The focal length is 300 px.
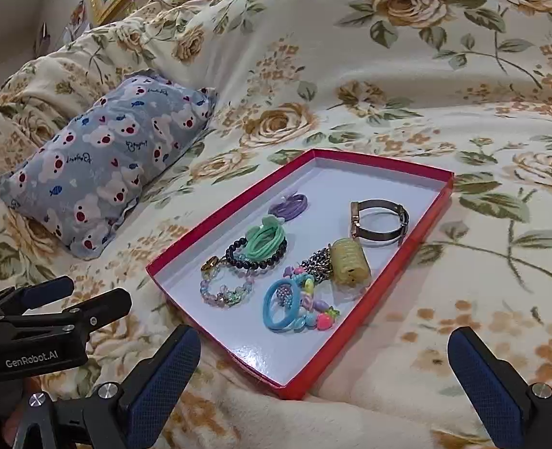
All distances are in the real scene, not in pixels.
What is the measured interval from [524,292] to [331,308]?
0.513 feet

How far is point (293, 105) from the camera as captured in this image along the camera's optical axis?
24.60 inches

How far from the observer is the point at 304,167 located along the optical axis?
42.9 cm

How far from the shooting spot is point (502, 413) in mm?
53

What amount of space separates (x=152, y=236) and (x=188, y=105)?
427 mm

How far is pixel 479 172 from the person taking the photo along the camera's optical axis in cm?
31.3

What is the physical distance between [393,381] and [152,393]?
0.146m

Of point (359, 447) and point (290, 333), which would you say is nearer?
point (359, 447)

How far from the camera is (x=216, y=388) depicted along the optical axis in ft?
0.578

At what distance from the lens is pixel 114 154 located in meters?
0.576

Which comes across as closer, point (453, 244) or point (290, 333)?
point (290, 333)

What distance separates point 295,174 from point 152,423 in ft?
1.243

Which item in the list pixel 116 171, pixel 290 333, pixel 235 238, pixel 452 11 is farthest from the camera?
pixel 116 171

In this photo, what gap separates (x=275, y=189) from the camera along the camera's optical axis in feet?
1.312

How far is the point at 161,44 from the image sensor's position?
79.0 centimetres

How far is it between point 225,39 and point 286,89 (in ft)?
0.850

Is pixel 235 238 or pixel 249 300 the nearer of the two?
pixel 249 300

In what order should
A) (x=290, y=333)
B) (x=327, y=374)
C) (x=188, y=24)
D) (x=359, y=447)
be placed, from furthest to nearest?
(x=188, y=24), (x=290, y=333), (x=327, y=374), (x=359, y=447)

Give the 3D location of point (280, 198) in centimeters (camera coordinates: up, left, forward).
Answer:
(3.3, -0.5, 39.0)

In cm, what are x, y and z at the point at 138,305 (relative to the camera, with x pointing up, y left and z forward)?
(-9.6, 17.5, 33.3)

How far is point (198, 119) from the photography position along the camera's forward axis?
76.0cm

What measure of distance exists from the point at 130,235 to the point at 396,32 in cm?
66.0

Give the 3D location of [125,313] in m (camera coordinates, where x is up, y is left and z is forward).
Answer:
(-0.058, 0.105, 0.178)
